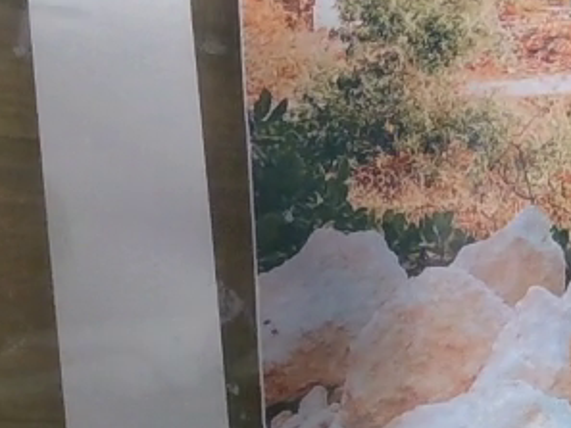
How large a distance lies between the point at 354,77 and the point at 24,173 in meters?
0.06

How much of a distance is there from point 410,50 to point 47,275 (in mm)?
72

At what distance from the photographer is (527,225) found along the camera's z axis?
5.49 inches

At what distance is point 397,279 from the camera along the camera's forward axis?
12.9cm

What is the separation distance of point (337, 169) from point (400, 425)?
44 millimetres

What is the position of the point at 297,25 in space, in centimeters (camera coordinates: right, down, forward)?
(0.2, -3.1, 12.5)

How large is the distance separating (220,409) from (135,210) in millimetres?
34

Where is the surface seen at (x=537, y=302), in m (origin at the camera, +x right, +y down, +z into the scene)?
(0.045, 0.016, 0.140)

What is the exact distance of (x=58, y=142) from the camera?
11.4 centimetres

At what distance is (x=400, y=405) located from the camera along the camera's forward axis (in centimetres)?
12.9

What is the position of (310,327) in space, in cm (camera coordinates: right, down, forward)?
(0.4, 1.8, 12.4)

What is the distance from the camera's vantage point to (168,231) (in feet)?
0.39

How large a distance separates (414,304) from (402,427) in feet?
0.07

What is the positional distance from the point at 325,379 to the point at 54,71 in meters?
0.07

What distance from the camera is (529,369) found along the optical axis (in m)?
0.14

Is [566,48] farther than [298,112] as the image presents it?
Yes

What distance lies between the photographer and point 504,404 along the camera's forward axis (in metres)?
0.14

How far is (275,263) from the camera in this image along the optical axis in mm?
122

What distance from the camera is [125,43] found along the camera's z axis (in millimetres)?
117

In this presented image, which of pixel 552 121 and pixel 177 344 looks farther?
pixel 552 121
